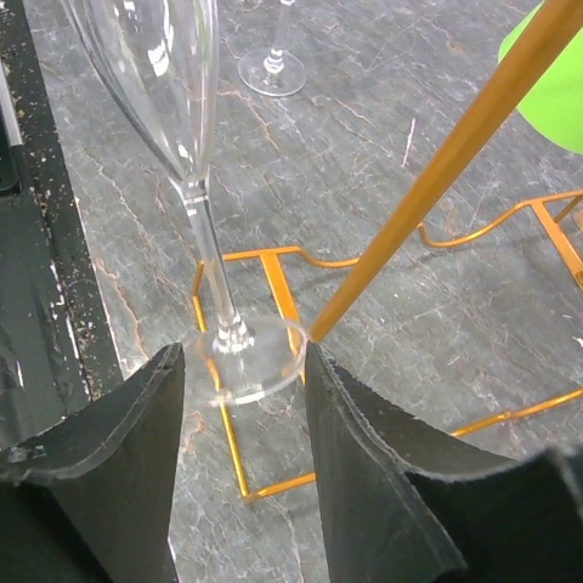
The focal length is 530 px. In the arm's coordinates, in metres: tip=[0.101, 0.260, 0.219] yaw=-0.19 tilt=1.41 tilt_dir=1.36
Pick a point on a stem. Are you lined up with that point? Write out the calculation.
Stem: at (275, 61)
Going straight down, the gripper lands at: (203, 484)
Gap right in the image ≈ 0.053 m
Gap up in the image ≈ 0.395 m
Image right, in the arm's axes = (cos(yaw), sin(yaw)) = (cos(-0.19), sin(-0.19)) = (0.982, -0.189)
Image up, in the arm's axes = (-sin(yaw), cos(yaw)) = (0.189, 0.982)
Move = gap right × image right + gap up × image up = 0.053 × (0.982, -0.189) + 0.395 × (0.189, 0.982) = (0.127, 0.378) m
Target = tip + move = (0.101, 0.260) + (0.127, 0.378) = (0.228, 0.638) m
Distance to move = √(0.127² + 0.378²) = 0.399 m
Lined up (within 0.02 m)? 0.399 ≥ 0.02, so no
